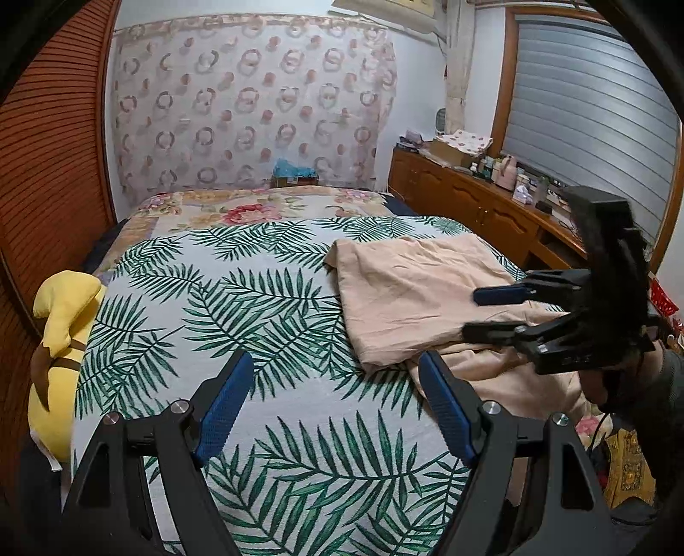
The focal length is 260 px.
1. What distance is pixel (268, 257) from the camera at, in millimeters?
345 millimeters
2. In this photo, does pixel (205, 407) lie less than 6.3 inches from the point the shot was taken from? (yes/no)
yes
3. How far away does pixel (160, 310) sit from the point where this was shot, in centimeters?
24.0 centimeters
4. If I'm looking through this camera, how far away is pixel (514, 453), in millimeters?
49 millimeters
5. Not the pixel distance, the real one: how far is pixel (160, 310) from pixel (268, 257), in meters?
0.158 meters
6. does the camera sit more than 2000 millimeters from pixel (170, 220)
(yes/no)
no
